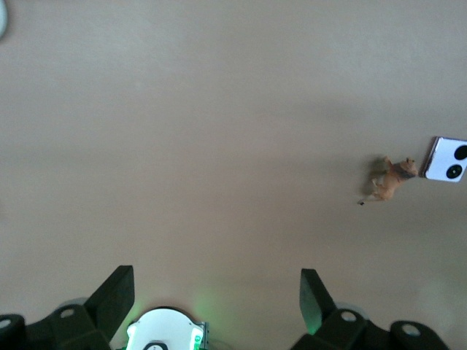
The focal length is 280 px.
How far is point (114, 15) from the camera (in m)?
0.47
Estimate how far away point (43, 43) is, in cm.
47.7
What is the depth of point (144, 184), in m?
0.57
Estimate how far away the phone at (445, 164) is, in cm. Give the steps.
Actual size ≈ 8.4 cm
Endpoints: (443, 180), (449, 139)
Apparent size = √((449 - 443)² + (180 - 139)²) = 41 px
Distance from the camera = focal length · actual size / apparent size = 280 · 8.4 / 41 = 57.4 cm
